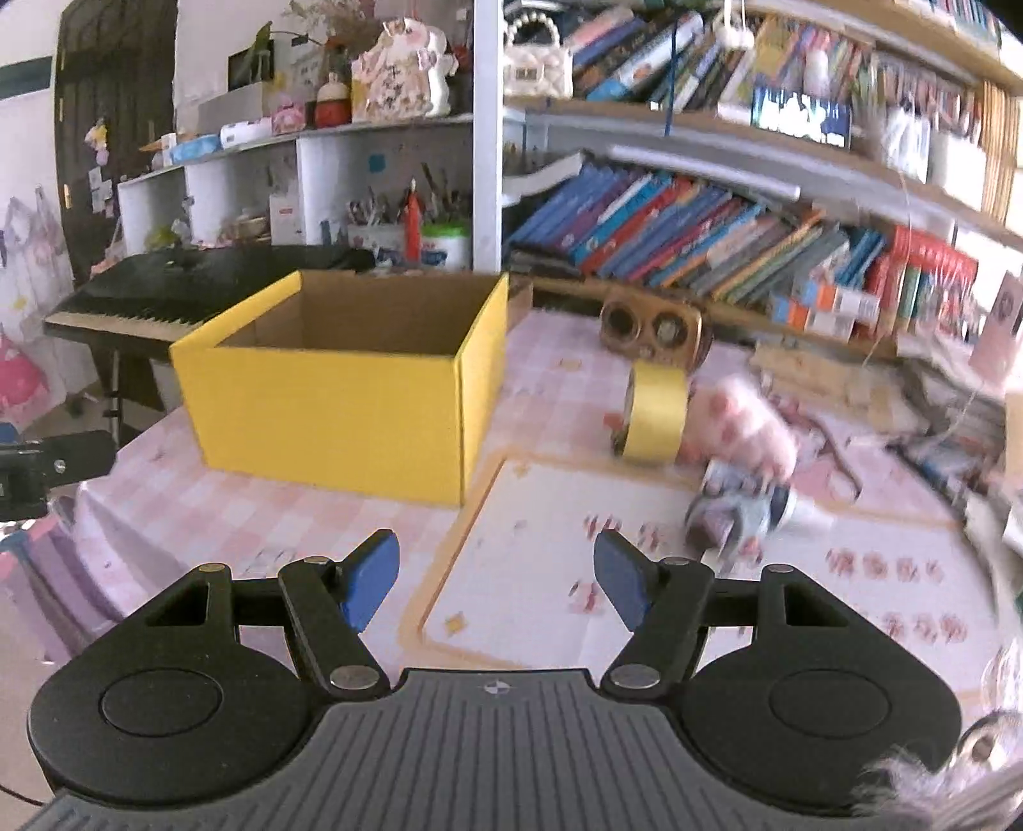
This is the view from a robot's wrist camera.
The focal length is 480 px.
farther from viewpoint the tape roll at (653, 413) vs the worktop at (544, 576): the tape roll
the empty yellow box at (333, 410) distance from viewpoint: 309 millimetres
